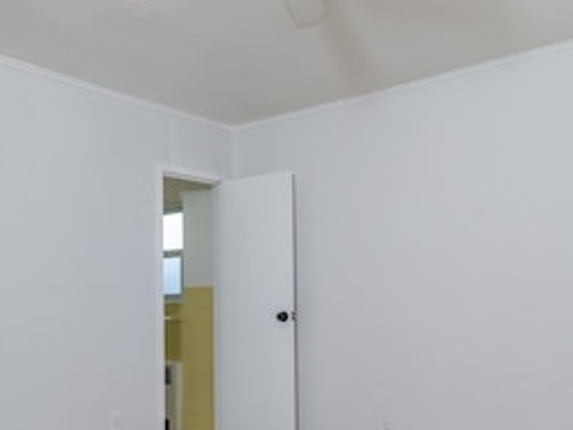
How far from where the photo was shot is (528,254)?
138 inches

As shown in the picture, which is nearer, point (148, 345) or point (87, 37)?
point (87, 37)

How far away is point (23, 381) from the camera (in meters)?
3.16

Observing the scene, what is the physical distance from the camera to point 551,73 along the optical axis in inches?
142

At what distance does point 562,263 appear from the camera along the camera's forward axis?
341 centimetres

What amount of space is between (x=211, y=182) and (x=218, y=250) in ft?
1.70

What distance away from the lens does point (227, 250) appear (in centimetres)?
458

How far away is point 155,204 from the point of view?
4.10 meters

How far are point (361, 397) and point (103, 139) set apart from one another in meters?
2.39

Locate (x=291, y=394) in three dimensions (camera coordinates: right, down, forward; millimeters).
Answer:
(24, 1296, 4154)

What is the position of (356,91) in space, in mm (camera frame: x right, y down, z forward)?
(433, -766, 4181)

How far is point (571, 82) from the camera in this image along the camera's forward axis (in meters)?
3.54

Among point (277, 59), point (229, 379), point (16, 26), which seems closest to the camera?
point (16, 26)

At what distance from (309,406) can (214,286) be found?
1.21m

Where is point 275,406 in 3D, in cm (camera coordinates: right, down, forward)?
(-9, 140, 419)

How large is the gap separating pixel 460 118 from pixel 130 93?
2078 mm

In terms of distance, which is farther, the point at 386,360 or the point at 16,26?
the point at 386,360

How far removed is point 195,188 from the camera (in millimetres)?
5130

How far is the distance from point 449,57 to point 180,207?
285cm

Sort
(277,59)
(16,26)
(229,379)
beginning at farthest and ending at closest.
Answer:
(229,379) → (277,59) → (16,26)

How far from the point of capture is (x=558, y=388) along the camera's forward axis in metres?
3.32

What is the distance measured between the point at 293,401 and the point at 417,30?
2.47 m

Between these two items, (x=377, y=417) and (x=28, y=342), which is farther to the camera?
(x=377, y=417)
